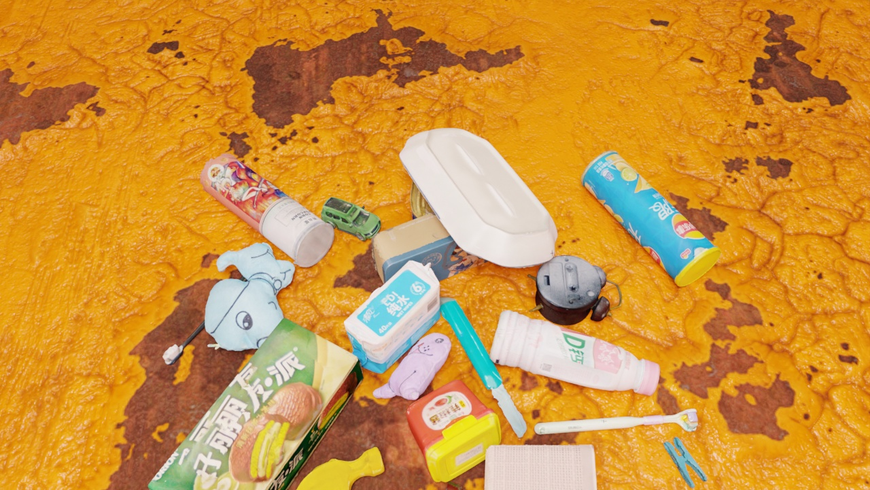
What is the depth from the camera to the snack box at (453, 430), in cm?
70.4
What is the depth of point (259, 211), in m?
0.865
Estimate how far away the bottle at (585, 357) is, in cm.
75.6
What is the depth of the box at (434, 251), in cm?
83.9
